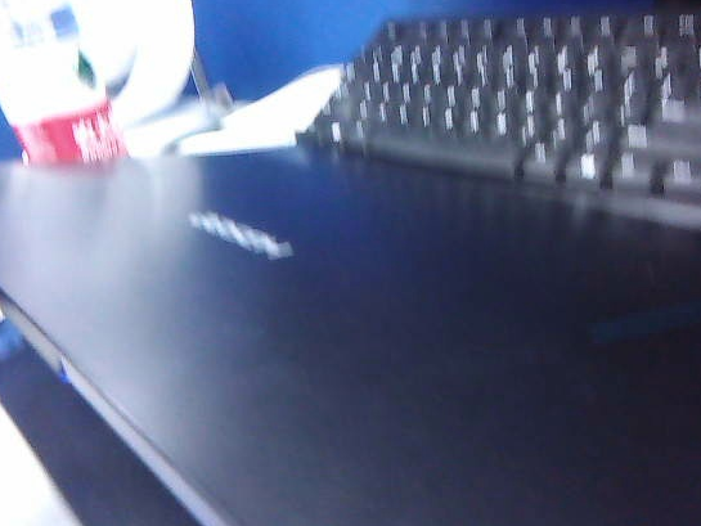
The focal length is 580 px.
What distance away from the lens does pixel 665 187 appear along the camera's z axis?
284 millimetres

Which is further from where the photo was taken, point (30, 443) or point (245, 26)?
point (245, 26)

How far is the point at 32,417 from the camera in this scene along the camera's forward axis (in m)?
0.245

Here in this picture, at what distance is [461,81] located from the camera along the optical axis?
0.398 metres

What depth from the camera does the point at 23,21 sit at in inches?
14.06

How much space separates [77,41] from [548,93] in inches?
11.86

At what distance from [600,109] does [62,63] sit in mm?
331

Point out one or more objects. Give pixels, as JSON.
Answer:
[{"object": "lid", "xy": [441, 390]}]

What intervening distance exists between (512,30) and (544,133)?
4.31 inches

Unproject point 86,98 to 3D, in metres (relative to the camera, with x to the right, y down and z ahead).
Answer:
(-0.176, -0.110, 0.390)

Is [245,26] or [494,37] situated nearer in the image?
[494,37]

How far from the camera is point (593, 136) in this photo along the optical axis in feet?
1.053

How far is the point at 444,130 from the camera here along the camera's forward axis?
0.378 meters

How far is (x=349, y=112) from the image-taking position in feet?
1.439

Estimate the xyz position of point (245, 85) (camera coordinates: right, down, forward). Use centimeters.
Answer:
(-14.2, -23.8, 78.4)

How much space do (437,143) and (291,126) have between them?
0.594 feet

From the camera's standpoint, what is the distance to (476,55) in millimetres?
407

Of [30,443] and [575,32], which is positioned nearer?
[30,443]
